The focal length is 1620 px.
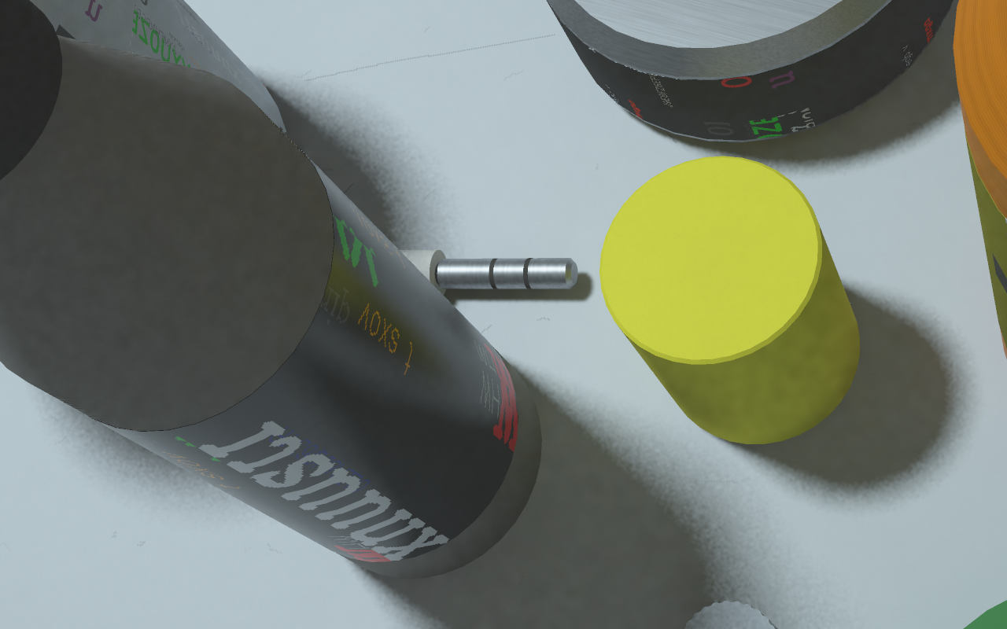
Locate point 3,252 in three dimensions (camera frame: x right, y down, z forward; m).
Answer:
(-0.063, -0.008, 0.203)

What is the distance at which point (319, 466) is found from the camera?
260 millimetres

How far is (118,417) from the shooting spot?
0.760ft

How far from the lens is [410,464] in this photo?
0.906 ft

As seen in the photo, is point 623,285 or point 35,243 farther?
point 623,285

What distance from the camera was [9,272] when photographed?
0.674 feet

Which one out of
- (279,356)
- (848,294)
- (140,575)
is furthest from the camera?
(140,575)

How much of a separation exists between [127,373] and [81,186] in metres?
0.030

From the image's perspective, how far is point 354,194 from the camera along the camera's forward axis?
361mm

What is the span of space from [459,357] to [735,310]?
4.9 centimetres

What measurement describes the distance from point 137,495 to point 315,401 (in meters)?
0.121

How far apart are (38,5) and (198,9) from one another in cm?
12.1

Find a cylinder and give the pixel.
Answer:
(732, 298)

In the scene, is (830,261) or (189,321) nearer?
(189,321)

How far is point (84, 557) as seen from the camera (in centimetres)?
35.0

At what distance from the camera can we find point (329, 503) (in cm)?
27.4

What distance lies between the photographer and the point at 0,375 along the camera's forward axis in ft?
1.234

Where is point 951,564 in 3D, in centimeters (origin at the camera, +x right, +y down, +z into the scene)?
(8.0, 4.5, 28.9)
